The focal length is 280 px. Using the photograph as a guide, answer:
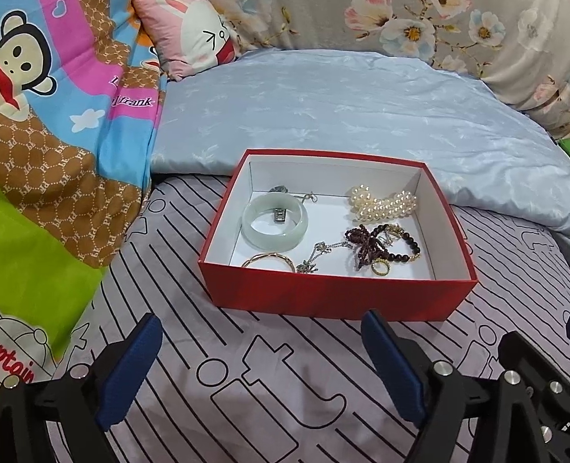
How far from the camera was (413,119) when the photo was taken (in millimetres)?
481

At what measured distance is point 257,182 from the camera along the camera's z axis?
1.166 feet

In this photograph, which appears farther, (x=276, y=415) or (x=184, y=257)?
(x=184, y=257)

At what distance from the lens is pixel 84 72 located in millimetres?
363

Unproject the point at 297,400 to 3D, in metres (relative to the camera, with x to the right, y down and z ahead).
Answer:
(0.012, 0.130, 0.184)

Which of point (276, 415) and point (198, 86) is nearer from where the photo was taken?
point (276, 415)

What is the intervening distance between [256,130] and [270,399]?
37.0cm

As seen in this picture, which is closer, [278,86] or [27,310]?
[27,310]

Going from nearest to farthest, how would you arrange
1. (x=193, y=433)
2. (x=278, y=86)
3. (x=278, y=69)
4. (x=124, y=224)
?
(x=193, y=433) < (x=124, y=224) < (x=278, y=86) < (x=278, y=69)

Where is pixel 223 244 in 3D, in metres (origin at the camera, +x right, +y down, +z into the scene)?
(-0.058, 0.013, 0.255)

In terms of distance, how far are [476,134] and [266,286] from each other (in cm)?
58.1

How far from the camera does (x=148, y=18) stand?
1.827ft

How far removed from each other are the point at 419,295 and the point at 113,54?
712 mm

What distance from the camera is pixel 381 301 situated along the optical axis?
206 mm

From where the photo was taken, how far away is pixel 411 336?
216 mm

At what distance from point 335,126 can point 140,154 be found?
1.040ft

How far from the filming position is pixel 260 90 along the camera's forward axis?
0.562m

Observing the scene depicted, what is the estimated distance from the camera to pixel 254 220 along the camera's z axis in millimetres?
321

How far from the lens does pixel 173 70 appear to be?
66.6 cm

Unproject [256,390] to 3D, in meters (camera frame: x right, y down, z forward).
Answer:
(-0.020, 0.124, 0.188)

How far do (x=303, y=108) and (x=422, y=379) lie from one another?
499 millimetres

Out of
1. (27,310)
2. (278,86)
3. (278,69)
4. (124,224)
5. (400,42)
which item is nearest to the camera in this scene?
(27,310)
